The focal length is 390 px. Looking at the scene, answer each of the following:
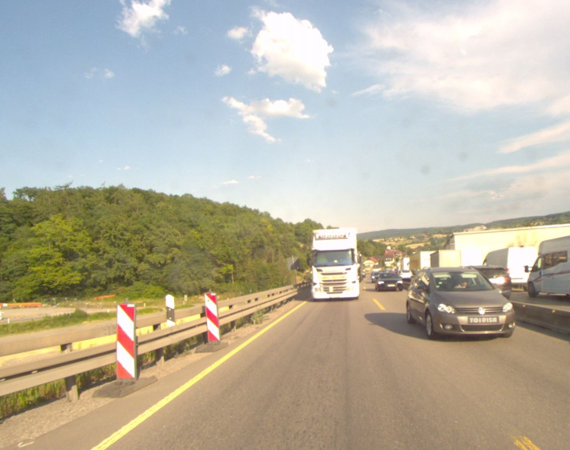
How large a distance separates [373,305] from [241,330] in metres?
7.27

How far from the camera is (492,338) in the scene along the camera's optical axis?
26.8 feet

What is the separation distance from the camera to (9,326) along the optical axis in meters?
87.0

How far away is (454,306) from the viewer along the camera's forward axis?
7985mm

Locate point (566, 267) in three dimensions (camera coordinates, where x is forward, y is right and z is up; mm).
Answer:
(14065, 11416, -1607)

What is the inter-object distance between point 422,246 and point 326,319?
1515 inches

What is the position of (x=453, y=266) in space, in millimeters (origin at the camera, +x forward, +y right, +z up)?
(36829, 17221, -4001)

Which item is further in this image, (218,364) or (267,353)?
(267,353)

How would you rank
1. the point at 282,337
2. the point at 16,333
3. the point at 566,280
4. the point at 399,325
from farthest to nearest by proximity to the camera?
the point at 16,333 > the point at 566,280 > the point at 399,325 > the point at 282,337

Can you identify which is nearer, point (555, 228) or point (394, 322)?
point (394, 322)

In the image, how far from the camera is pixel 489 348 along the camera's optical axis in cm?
709

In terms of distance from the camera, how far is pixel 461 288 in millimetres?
9950

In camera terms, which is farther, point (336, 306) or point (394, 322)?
point (336, 306)

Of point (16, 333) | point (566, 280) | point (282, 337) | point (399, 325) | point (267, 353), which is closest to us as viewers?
point (267, 353)

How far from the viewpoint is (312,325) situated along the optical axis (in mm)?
11728

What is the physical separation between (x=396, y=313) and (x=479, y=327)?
252 inches

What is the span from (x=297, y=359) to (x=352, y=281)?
13.6 metres

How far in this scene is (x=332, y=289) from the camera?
1963cm

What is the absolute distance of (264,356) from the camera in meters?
7.76

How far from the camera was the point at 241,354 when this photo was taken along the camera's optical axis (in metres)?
8.09

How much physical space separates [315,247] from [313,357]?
12930mm

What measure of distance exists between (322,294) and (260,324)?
8017 mm

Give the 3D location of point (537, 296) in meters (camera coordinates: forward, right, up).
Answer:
(17.66, 12.85, -3.52)
